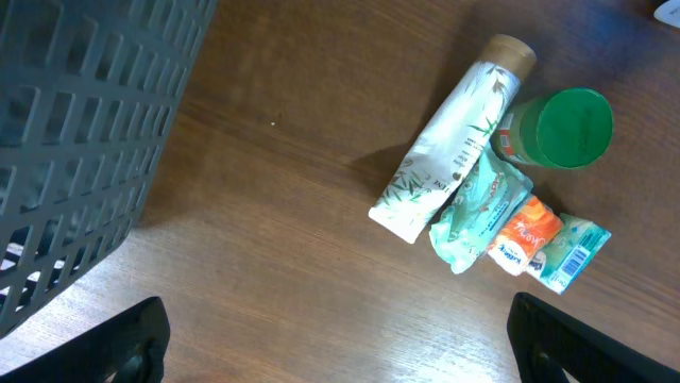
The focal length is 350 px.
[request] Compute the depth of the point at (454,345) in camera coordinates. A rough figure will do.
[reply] Around 40 centimetres
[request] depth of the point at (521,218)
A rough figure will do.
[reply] Around 35 centimetres
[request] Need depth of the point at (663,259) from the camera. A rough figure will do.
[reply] Around 39 centimetres
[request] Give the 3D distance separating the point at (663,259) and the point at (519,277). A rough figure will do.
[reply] Around 17 centimetres
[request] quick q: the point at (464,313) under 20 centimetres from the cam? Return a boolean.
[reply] False
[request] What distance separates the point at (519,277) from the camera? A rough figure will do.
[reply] Around 39 centimetres
